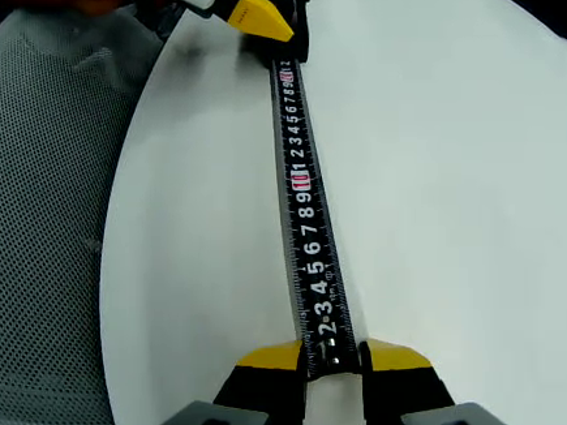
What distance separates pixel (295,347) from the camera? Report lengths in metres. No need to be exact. 0.10 metres
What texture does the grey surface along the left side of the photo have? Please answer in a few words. A fine mesh texture
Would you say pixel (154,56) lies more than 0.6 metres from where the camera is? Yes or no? no
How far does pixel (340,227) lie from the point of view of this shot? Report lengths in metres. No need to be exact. 0.15 metres
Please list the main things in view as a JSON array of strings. ["black measuring tape blade", "yellow and black gripper fingers", "white surface", "grey mesh surface"]
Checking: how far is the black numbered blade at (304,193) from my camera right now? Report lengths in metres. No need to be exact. 0.15 metres
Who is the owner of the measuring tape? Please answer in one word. Unknown
